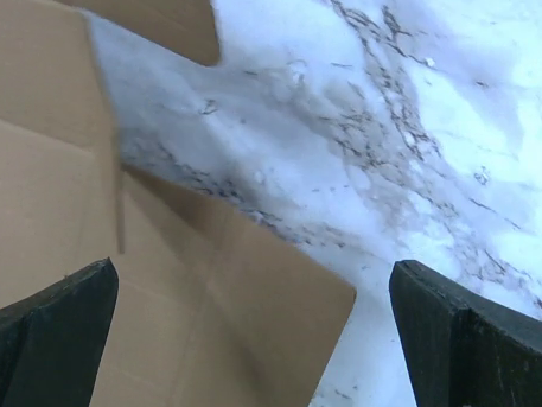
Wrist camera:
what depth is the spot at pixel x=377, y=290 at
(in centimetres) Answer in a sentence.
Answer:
The camera is 22.0 cm from the spot at pixel x=377, y=290.
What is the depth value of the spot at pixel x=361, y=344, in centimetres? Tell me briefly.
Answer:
About 22.3 cm from the camera.
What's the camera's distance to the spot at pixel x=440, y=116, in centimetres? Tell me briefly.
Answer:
Estimated at 21.2 cm.
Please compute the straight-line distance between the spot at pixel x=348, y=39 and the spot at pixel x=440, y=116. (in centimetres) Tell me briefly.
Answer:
About 5.5 cm apart.
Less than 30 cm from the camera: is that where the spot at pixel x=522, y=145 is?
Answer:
Yes.
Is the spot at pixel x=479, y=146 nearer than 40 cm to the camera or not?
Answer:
Yes.
